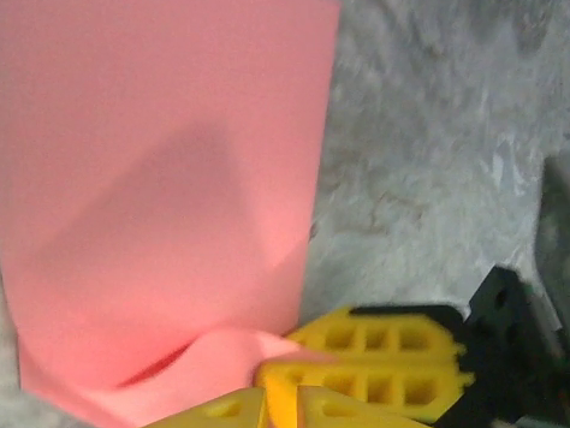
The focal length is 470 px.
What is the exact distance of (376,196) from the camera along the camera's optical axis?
0.210 m

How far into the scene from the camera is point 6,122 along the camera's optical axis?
0.089 m

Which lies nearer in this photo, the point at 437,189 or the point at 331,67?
the point at 331,67

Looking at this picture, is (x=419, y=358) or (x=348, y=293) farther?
(x=348, y=293)

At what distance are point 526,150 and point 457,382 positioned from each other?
0.327 meters

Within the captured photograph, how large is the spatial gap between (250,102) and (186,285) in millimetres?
56

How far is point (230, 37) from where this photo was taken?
129 millimetres

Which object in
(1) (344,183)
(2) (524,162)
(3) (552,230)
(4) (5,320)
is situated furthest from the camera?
(2) (524,162)

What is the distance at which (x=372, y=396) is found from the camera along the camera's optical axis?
0.463ft

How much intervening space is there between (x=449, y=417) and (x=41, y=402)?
10.4 cm

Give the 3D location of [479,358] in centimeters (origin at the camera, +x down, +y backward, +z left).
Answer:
(4.4, -14.3, -5.9)

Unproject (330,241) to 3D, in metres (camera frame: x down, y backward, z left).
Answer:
(0.011, -0.186, -0.018)

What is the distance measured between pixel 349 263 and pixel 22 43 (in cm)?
14.7

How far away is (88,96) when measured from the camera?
101mm

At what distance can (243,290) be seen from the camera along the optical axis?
0.495 ft

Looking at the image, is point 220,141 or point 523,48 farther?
point 523,48

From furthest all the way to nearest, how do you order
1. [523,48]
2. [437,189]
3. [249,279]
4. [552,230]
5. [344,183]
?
[523,48] > [437,189] > [344,183] > [249,279] > [552,230]

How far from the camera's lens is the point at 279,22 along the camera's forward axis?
144 millimetres

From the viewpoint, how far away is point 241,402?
80 mm

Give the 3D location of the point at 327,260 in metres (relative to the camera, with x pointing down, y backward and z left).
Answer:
(0.018, -0.187, -0.017)

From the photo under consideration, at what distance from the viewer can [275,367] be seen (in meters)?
0.149

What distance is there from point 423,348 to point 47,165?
0.396 ft
